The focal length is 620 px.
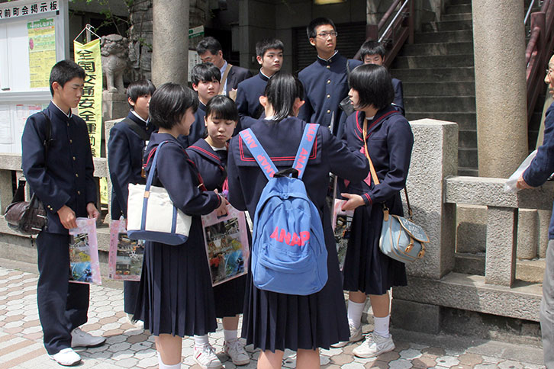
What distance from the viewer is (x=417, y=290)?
4.39 meters

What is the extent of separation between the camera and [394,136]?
12.2ft

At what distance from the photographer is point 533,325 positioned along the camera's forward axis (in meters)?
4.04

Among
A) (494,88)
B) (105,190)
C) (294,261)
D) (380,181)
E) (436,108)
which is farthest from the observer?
(436,108)

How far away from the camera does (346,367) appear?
3943 mm

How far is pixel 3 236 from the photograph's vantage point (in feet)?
22.2

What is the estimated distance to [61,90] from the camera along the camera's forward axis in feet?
13.5

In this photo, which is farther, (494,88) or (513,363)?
(494,88)

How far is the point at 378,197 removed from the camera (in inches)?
144

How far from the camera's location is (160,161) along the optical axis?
3.24m

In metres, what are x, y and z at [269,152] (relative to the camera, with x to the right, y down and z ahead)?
(-0.04, -0.15, 2.99)

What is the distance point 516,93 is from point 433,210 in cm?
127

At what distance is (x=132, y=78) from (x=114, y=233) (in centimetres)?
537

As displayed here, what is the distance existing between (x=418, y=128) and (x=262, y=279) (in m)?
1.89

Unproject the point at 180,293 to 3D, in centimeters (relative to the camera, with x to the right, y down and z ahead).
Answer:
(-53, 60, 340)

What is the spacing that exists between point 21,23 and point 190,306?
16.1 feet

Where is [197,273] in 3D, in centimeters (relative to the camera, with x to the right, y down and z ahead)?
(-45, 50, 345)

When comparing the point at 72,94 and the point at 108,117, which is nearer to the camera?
the point at 72,94

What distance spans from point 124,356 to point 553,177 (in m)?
2.97

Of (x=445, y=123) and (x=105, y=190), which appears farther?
(x=105, y=190)

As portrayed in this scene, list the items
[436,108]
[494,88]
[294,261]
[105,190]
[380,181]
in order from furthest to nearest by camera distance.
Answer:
[436,108] > [105,190] > [494,88] > [380,181] > [294,261]

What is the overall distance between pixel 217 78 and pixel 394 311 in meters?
2.15

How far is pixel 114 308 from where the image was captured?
5.23m
